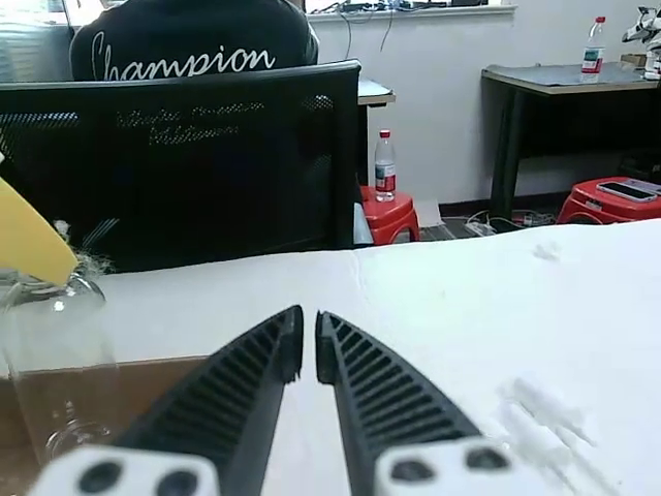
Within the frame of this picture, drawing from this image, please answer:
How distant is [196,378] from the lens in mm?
102

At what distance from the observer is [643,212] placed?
1.353 metres

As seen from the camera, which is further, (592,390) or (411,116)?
(411,116)

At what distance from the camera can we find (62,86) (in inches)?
18.45

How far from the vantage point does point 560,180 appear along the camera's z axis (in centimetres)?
233.4

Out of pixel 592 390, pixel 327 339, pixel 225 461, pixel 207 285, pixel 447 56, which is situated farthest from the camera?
pixel 447 56

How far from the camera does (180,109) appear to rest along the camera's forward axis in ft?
1.639

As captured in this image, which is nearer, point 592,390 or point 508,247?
point 592,390

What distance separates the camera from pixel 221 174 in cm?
58.9

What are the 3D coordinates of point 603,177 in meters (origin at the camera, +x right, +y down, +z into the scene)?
(1.317, -0.355, 2.332)

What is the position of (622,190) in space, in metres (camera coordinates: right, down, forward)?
(0.893, -0.183, 1.477)

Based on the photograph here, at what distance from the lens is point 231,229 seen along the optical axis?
0.657m

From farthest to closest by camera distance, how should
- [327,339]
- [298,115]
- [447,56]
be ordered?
1. [447,56]
2. [298,115]
3. [327,339]

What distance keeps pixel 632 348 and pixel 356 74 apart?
14.18 inches

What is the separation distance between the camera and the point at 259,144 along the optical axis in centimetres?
56.4

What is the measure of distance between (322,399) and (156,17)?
30.27 inches

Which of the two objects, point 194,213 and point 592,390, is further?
point 194,213

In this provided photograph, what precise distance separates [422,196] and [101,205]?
1880 millimetres

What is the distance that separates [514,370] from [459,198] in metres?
2.125

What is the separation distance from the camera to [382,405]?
0.095 meters

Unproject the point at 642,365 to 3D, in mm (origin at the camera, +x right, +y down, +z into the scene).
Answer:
(207, 79, 318)

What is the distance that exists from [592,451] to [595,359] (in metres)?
0.086

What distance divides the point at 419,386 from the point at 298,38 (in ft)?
2.807
